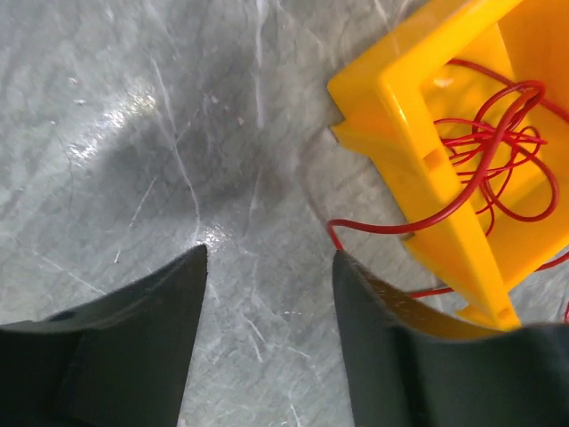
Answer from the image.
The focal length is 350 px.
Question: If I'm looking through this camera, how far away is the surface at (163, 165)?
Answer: ~17.1 cm

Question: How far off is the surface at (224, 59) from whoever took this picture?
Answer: ~16.3 cm

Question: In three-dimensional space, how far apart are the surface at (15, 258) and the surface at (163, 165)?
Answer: ~8.5 cm

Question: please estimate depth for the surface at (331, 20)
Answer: ~16.9 cm

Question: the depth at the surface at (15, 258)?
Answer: ~16.8 cm

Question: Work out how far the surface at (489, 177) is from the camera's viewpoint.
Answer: ~21.8 cm

